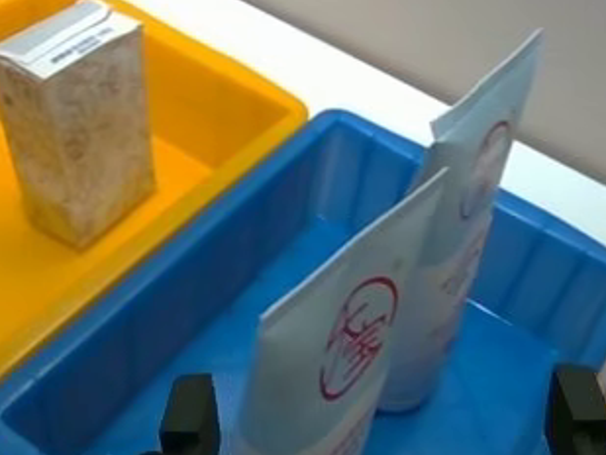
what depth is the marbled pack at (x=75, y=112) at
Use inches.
Looks like 13.3 in.
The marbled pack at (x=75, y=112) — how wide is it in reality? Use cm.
6.7 cm
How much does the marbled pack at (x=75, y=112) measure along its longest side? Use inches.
Best guess, 4.3 in.
